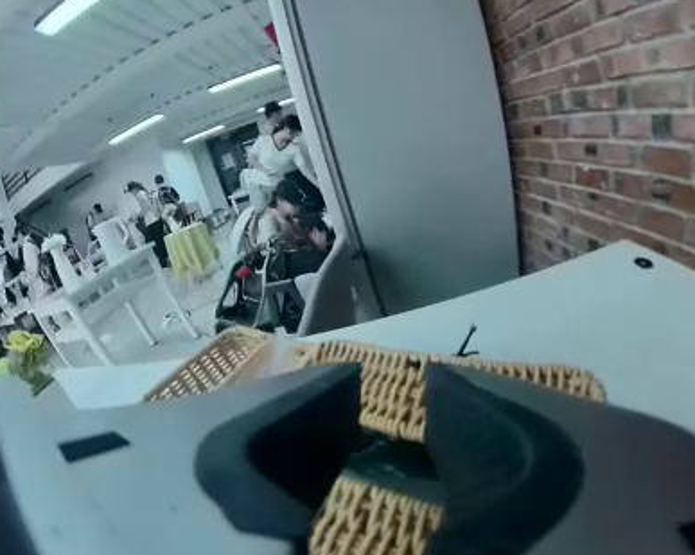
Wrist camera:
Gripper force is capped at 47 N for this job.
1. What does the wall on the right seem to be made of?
It seems to be made of brick.
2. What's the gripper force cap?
The gripper force is capped at 47 N.
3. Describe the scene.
A dark gripper is over a white table with woven, wicker-like items on it. Behind the table is a large bright room with several people, white tables and chairs, and long ceiling lights. A plain grey panel and a brick wall are on the right.
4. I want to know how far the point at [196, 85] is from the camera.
Measured from the camera, the point at [196, 85] is 3.46 metres away.
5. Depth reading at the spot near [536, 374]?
The distance from the camera to the spot near [536, 374] is 0.13 metres.
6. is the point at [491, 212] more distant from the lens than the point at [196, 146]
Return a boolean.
false
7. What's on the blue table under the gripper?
The table is white rather than blue, and it has woven, wicker-like items on it.
